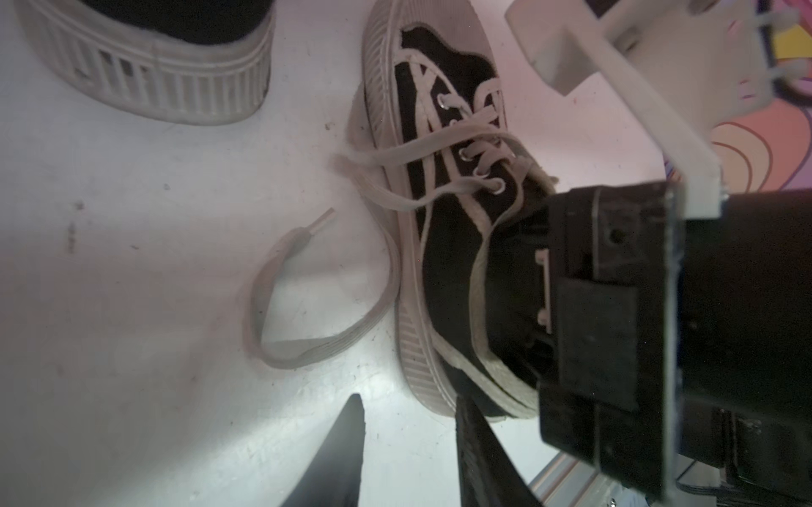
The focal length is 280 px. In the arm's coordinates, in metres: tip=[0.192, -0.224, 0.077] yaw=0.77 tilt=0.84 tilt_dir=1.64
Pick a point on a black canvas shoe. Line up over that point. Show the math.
Black canvas shoe: at (463, 175)
Where the gripper would land: (333, 368)
Gap right in the image ≈ 0.047 m
Gap up in the image ≈ 0.093 m
Image right, in the arm's axes = (cos(yaw), sin(yaw)) = (cos(0.77), sin(0.77)) = (0.718, 0.696)
Image up, in the arm's axes = (-sin(yaw), cos(yaw)) = (-0.696, 0.718)
Move = gap right × image right + gap up × image up = 0.047 × (0.718, 0.696) + 0.093 × (-0.696, 0.718) = (-0.031, 0.099) m
Target = tip + move = (0.192, -0.224) + (-0.031, 0.099) = (0.161, -0.125) m
Length of the move = √((-0.031)² + 0.099²) = 0.104 m
Lined up already (within 0.02 m)? 0.104 ≥ 0.02, so no
